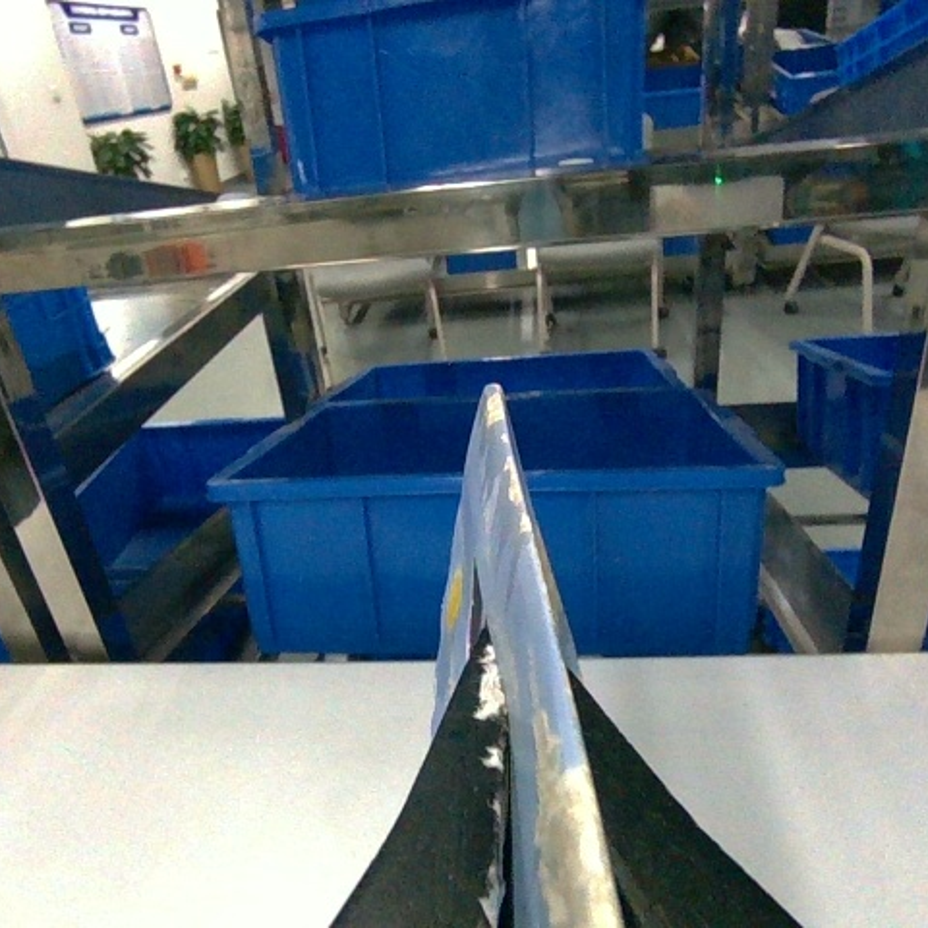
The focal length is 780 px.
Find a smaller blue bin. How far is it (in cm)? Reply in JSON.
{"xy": [604, 368], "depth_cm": 120.0}
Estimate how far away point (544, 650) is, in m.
0.08
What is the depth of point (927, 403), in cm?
47.0
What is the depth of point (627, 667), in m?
0.58
